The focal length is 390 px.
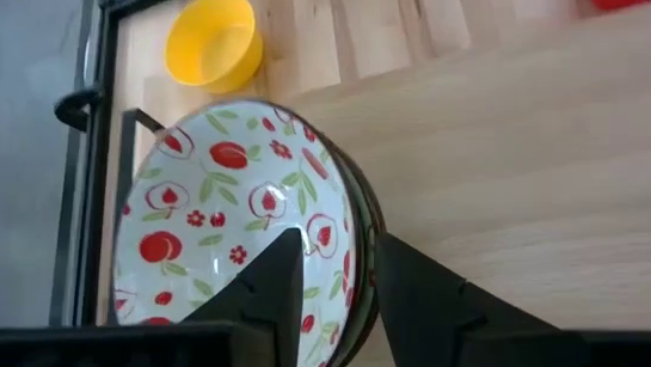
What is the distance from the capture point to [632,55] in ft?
0.63

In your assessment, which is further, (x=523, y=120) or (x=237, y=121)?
(x=523, y=120)

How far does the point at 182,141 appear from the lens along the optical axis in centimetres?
16.4

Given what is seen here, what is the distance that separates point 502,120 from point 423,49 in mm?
211

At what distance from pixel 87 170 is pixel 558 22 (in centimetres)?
54.0

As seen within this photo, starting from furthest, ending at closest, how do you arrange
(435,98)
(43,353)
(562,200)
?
(435,98) → (562,200) → (43,353)

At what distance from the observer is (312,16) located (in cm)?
44.5

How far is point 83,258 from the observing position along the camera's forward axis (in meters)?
0.44

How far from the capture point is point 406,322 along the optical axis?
79 millimetres

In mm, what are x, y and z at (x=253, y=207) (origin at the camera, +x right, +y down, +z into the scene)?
(-34, 11, 184)

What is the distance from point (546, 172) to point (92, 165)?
49.2cm

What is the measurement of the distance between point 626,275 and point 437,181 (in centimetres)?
8.9

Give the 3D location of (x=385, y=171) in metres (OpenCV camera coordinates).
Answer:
(0.033, -0.007, 0.216)

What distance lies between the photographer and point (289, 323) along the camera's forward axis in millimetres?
76

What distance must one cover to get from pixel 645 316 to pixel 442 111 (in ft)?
0.41

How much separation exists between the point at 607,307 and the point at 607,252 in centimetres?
2.4

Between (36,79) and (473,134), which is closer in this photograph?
(473,134)

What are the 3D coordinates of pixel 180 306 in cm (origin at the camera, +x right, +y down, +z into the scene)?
(-6.7, 5.7, 17.5)

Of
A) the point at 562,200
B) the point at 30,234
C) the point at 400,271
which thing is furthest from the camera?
the point at 30,234

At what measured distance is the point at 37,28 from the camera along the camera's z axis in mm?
2164

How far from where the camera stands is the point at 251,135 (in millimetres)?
161

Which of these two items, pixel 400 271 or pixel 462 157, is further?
pixel 462 157

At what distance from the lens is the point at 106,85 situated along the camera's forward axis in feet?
1.69
